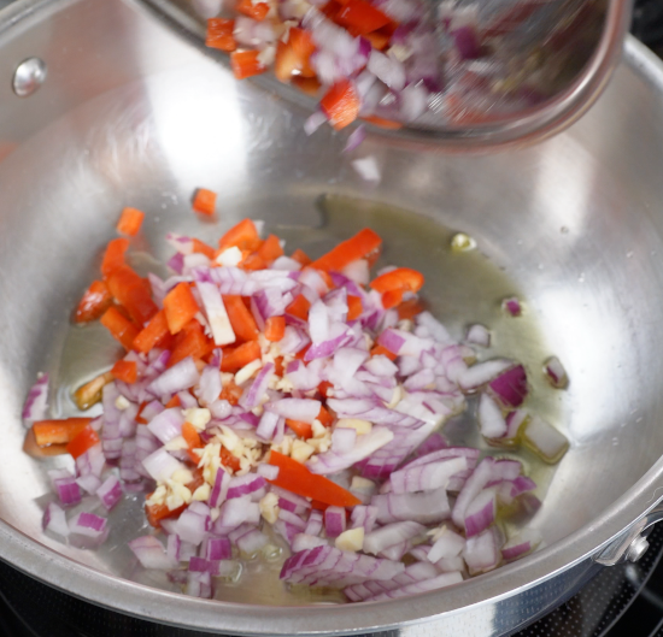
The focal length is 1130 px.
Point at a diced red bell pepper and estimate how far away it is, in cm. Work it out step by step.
Location: (309, 483)
Edges: (269, 462), (356, 505)
Apparent span = √((356 - 269)² + (505 - 462)²) = 97 px
Physical span ≈ 3.2 cm
Depth = focal length · physical span / apparent span = 1130 · 3.2 / 97 = 37.3 cm
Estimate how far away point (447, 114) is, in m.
0.370
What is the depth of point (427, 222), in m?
0.463
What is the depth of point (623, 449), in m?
0.384
